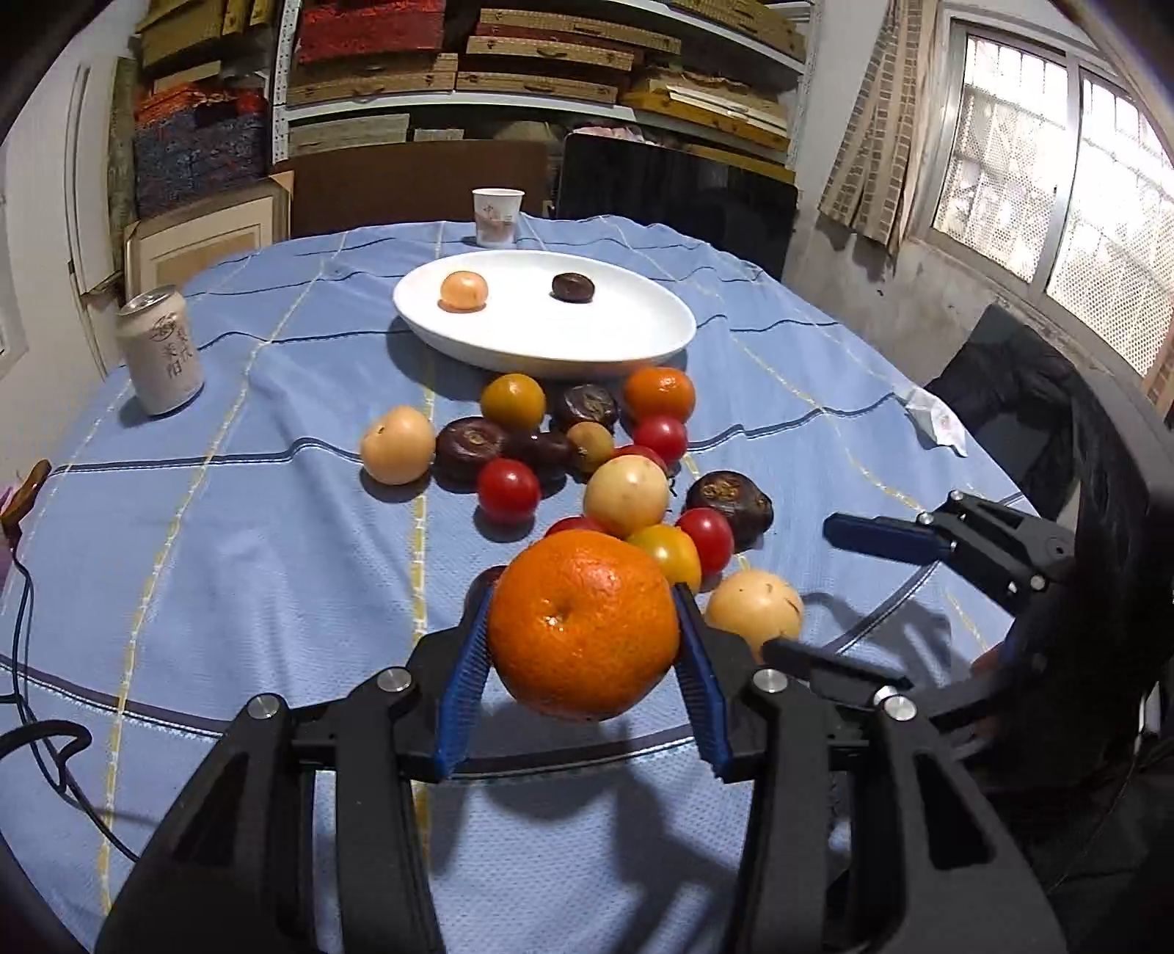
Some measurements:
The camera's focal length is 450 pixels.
What does the big orange measure across (cm)? Roughly is fine.

4 centimetres

